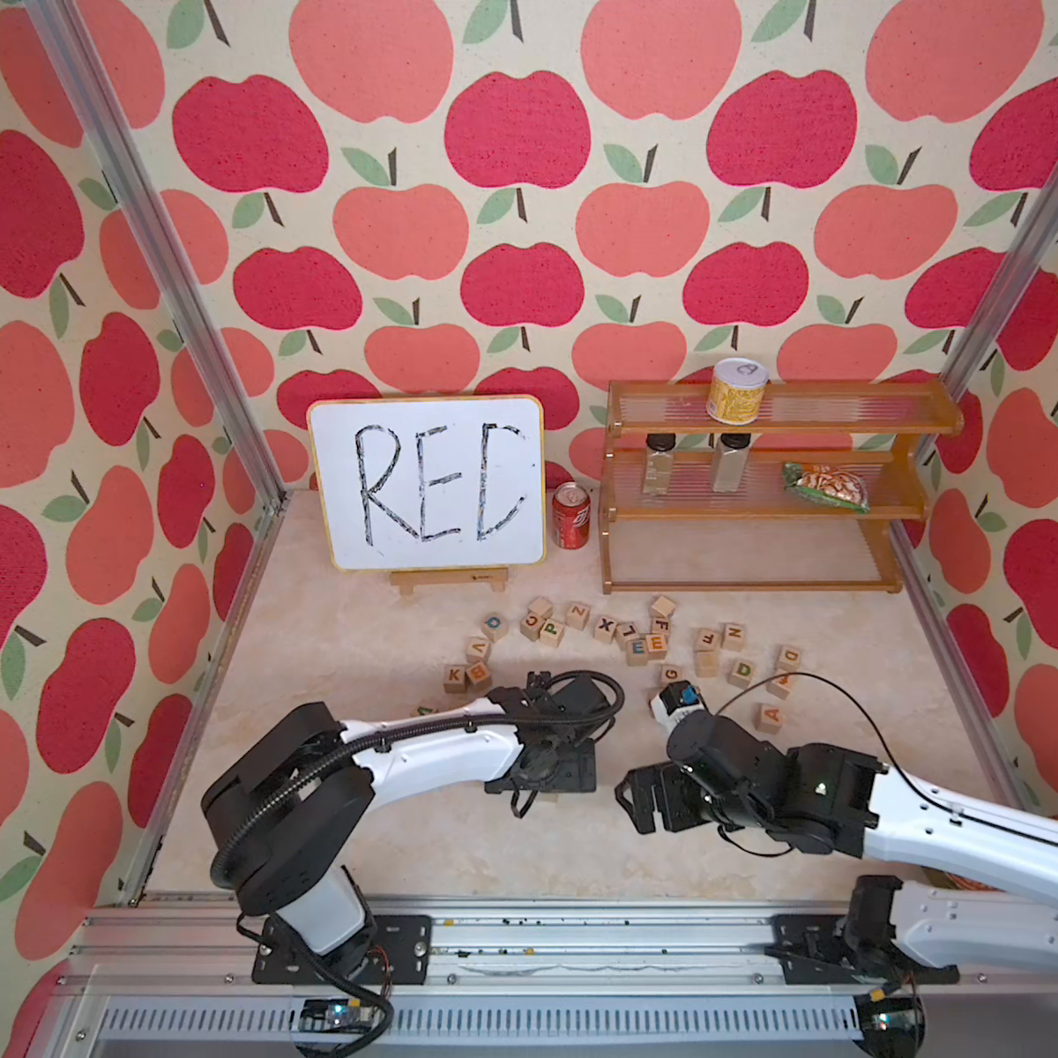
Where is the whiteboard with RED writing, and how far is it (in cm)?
(414, 483), 99.2 cm
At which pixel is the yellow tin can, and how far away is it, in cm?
(733, 400), 88.3 cm
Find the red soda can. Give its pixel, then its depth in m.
(571, 505), 1.066 m
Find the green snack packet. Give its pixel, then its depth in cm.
(841, 488), 95.2 cm
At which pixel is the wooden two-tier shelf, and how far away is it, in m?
(810, 495), 0.965 m
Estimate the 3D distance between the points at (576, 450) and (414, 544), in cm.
35.4
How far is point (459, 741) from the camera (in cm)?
55.2
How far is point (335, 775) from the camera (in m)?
0.451
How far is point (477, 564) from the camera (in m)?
1.048
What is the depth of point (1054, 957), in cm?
50.8
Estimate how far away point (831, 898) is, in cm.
79.1
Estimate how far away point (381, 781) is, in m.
0.474
